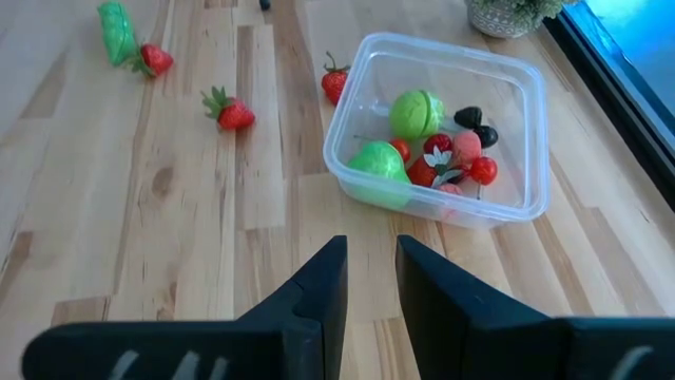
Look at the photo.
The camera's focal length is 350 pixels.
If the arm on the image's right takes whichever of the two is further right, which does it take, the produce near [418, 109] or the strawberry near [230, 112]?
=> the produce
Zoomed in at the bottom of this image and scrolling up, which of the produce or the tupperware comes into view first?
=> the tupperware
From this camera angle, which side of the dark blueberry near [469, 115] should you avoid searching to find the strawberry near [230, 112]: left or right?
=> right
